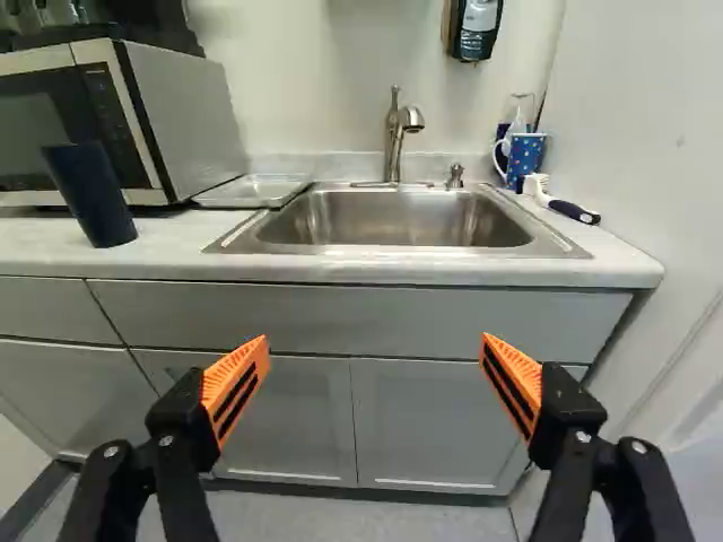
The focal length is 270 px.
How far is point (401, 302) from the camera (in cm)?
40.9
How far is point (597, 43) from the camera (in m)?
0.512
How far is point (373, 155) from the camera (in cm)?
81.6
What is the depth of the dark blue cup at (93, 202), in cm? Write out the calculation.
True span ≈ 16.1 cm
Edge pixels: (69, 143), (111, 246)
Apparent span = √((111 - 69)² + (246 - 143)²) = 111 px
Distance = focal length · true span / apparent span = 270 · 16.1 / 111 = 39.2 cm
